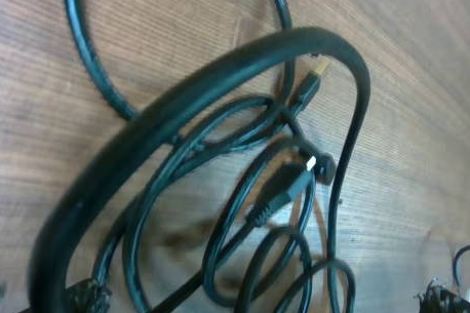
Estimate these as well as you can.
Suppose something hits the dark stain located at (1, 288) on the side opposite the connector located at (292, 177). Does the dark stain move right or left in the image? Answer: Right.
To centre the dark stain in a zoomed-in view, which direction should the view window pan, left or right? Answer: Left.
